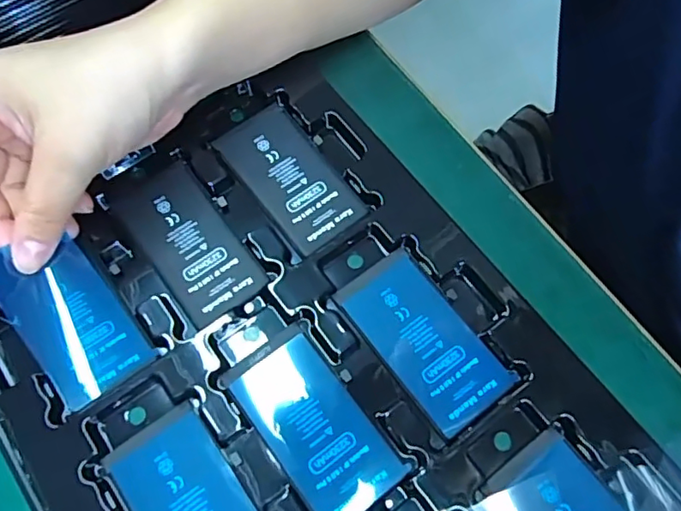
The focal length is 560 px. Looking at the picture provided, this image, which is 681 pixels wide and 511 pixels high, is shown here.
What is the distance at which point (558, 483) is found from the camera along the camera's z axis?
243 mm

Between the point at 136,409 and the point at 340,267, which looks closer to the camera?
the point at 136,409

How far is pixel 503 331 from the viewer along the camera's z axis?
0.27 meters

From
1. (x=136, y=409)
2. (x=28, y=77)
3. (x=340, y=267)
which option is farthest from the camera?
(x=340, y=267)

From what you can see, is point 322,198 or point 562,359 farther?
point 322,198

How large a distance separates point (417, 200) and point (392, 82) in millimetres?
85

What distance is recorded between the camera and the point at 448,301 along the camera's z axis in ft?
0.90

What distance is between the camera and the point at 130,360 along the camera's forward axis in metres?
0.26

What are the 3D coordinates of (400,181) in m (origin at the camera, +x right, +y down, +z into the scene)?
(0.031, -0.038, 0.286)

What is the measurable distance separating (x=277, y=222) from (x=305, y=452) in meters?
0.11

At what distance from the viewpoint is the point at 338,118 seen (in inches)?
11.92

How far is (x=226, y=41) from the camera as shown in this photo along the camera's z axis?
0.26 meters

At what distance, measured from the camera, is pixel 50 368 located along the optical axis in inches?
10.19

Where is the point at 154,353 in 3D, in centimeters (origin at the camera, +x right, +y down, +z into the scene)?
(-8.6, 4.6, 26.0)

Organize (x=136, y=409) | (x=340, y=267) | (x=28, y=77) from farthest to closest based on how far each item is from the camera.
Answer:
(x=340, y=267) > (x=136, y=409) > (x=28, y=77)

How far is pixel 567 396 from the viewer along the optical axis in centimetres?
25.3

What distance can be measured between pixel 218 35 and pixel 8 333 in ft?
0.56

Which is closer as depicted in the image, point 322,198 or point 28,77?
point 28,77

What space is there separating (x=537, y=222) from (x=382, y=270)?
8.8cm

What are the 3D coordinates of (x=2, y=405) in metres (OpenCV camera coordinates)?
(-0.151, 0.067, 0.250)

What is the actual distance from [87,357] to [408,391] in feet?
0.49

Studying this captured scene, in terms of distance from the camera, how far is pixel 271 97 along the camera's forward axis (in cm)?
31.0

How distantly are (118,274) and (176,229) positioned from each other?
0.04 metres
